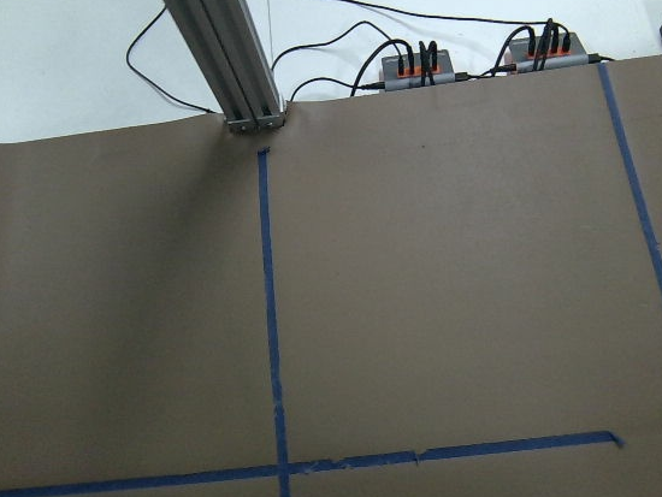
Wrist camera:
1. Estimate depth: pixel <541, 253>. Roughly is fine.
574 millimetres
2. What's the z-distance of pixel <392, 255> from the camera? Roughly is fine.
591 millimetres
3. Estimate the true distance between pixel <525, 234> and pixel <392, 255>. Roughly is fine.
141 millimetres
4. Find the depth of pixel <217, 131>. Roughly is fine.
664 millimetres
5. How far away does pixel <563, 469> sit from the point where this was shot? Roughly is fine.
509 millimetres
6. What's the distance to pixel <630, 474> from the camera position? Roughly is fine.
501 millimetres
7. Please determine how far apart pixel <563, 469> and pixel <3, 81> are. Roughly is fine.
927 millimetres
